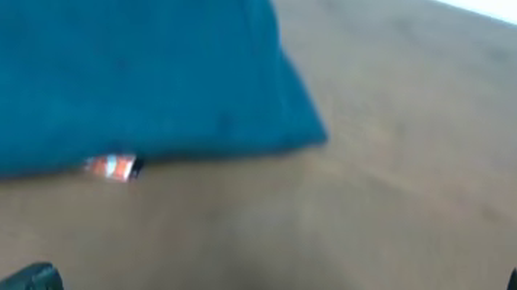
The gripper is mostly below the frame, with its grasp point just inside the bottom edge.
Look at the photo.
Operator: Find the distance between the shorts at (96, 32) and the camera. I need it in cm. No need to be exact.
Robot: 29
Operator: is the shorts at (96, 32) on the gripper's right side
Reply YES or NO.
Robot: NO
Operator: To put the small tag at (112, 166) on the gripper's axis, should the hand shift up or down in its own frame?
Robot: down
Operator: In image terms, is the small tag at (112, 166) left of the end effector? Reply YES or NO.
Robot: YES
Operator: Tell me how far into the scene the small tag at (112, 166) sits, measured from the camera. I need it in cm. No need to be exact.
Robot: 29
